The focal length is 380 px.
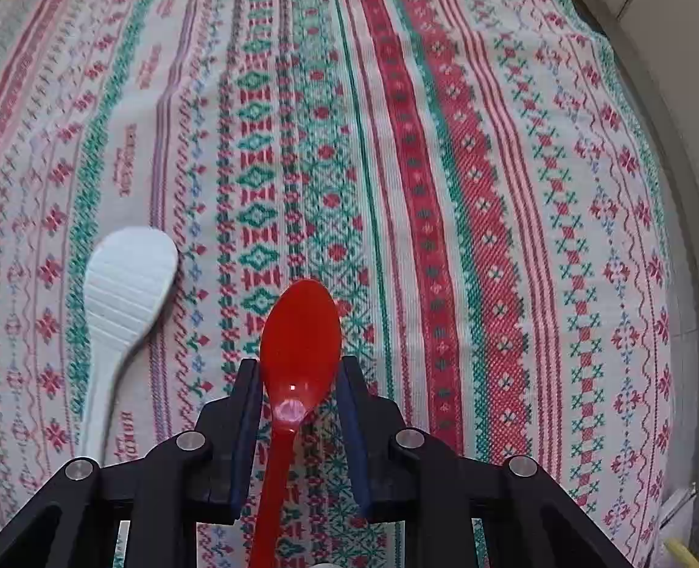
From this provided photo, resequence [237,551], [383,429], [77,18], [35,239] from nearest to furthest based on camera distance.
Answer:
[383,429] < [237,551] < [35,239] < [77,18]

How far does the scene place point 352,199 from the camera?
0.503 feet

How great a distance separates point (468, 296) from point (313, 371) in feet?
0.231

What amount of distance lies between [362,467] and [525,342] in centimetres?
9.6

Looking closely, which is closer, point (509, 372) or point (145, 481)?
point (145, 481)

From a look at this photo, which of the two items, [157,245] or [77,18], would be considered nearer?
[157,245]

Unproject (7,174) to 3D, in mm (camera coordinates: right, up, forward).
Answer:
(-218, 71, 159)

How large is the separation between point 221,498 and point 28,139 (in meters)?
0.249

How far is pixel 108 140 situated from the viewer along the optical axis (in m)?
0.160

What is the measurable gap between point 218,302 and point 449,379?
0.322 feet

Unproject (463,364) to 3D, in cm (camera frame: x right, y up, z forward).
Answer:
(4.6, -3.2, 14.2)

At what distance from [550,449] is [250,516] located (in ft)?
0.431

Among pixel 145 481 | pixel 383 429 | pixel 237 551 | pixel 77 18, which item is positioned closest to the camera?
pixel 145 481

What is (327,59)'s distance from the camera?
6.38 inches

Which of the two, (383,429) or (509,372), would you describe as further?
(509,372)

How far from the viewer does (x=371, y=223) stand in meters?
0.150

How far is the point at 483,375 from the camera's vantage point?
142mm

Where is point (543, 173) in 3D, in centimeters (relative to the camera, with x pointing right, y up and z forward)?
(9.2, 5.0, 15.4)

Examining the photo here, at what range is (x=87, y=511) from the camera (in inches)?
2.01

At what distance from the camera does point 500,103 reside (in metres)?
0.160

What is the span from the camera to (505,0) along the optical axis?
7.00 inches

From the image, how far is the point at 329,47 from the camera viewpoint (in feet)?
0.534

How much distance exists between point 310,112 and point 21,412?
222mm
